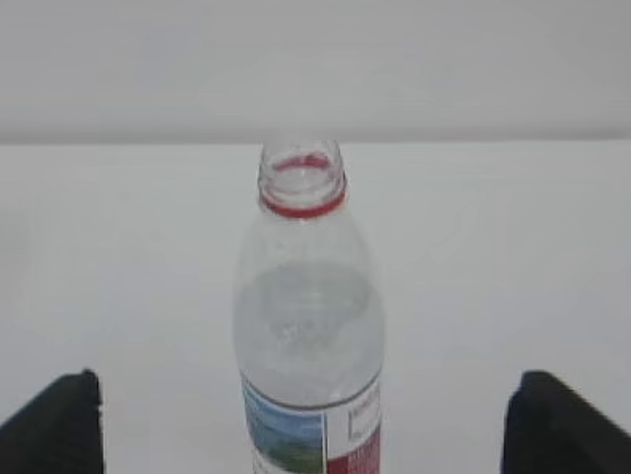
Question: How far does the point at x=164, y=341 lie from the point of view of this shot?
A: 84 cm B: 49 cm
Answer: B

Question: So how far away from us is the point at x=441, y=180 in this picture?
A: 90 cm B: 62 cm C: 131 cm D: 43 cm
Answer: B

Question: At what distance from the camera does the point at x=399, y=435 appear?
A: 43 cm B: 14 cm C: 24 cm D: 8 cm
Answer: A

